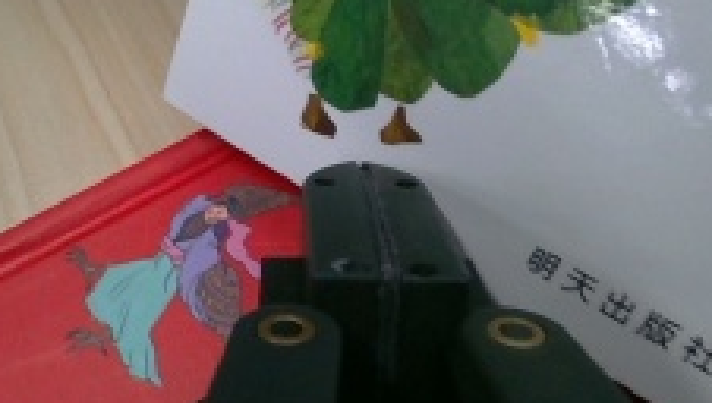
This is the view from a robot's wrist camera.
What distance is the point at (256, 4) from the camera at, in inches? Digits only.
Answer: 4.3
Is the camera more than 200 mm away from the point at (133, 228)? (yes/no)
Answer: No
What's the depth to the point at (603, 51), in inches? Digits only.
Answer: 3.6
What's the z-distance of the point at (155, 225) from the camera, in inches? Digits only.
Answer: 4.8
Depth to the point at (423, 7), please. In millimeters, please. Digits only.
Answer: 99
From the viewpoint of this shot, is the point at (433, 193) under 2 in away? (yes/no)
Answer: No
